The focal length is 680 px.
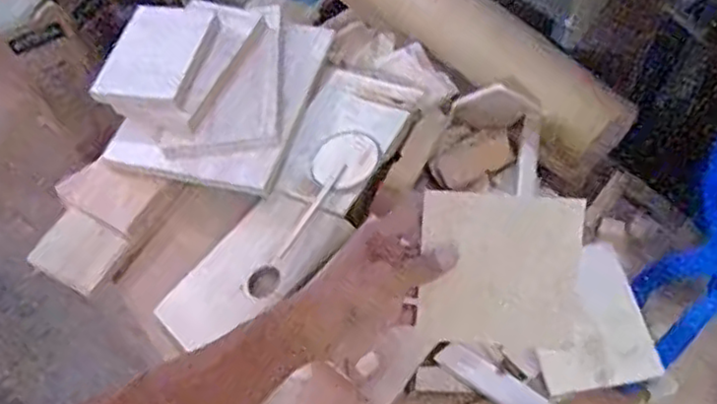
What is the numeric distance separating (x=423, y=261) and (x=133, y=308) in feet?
1.279

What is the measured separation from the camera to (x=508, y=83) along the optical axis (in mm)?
763

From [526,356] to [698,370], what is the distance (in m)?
0.162

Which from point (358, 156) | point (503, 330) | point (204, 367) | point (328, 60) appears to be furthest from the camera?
point (328, 60)

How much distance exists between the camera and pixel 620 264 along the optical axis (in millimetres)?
684

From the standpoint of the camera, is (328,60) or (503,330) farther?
(328,60)

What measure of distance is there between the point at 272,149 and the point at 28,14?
1229 mm

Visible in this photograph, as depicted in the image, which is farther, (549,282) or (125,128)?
(125,128)

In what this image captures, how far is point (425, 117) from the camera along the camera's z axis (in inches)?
30.61

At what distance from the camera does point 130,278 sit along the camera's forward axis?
2.491 feet

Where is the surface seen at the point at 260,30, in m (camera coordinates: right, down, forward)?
(-0.119, -0.208, 0.823)

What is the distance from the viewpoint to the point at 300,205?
2.342 ft

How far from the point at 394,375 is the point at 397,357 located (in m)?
0.018

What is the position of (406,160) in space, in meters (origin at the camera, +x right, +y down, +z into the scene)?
(0.054, -0.047, 0.767)

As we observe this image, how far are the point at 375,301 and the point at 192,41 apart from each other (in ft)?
1.448

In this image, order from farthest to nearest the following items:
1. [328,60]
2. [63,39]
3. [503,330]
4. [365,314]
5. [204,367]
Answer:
[63,39] > [328,60] > [503,330] > [365,314] > [204,367]

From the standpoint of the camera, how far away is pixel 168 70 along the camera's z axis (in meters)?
0.770

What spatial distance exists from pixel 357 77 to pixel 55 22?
124.4 cm

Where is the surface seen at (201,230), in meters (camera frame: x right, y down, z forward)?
(-0.174, 0.031, 0.754)

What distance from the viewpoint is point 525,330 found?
21.25 inches

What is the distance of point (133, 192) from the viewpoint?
75.6cm

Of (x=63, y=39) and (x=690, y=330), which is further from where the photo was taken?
(x=63, y=39)

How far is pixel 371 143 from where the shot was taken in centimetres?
72.2
